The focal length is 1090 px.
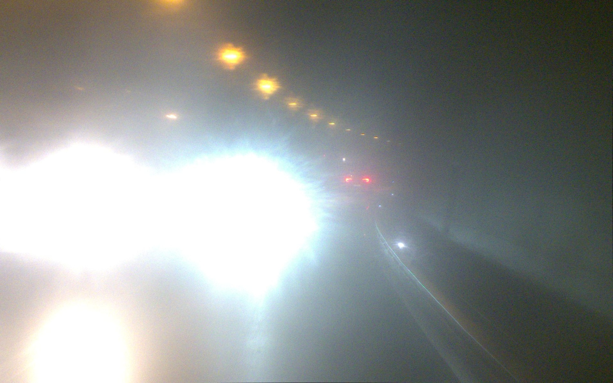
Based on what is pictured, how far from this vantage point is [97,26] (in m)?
25.6

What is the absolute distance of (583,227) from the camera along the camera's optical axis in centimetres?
1132

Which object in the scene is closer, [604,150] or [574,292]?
[604,150]

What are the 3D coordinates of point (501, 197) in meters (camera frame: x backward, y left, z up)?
(-17.73, -3.20, -0.16)

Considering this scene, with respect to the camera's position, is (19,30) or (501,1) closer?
(501,1)

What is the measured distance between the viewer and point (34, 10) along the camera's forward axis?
21814 millimetres

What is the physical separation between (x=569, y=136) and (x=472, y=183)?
906 cm

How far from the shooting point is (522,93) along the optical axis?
51.6 ft

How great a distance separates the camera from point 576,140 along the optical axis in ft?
41.2

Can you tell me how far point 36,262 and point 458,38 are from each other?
9323 mm

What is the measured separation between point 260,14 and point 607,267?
15111 millimetres

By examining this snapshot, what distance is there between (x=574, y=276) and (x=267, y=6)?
42.3ft

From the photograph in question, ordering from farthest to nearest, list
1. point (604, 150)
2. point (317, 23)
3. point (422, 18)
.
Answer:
point (317, 23) → point (422, 18) → point (604, 150)

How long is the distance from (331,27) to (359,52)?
5.33m

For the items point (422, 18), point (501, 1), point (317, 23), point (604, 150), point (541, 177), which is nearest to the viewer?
point (604, 150)

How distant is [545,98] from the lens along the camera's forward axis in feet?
46.9

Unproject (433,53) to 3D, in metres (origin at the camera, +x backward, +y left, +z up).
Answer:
(-25.78, -3.04, 3.14)

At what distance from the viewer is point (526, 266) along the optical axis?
47.6ft

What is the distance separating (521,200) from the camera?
1583 centimetres

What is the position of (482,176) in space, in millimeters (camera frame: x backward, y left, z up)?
(-20467, -3335, 210)

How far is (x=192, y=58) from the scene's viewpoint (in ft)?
110

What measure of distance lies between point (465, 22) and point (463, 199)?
561 cm

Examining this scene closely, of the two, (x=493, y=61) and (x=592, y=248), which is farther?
(x=493, y=61)
